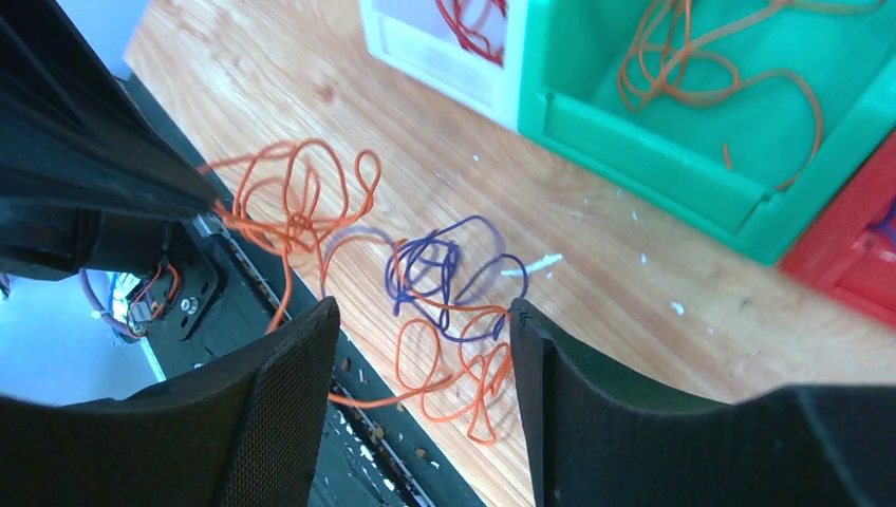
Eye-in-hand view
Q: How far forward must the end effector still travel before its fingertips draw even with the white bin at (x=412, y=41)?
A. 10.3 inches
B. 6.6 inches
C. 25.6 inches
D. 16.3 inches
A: B
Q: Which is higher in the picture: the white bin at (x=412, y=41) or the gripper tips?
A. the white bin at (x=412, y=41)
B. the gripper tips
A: A
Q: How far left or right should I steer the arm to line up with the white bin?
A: Left 0.5 inches.
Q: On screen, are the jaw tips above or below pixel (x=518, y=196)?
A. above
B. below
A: B
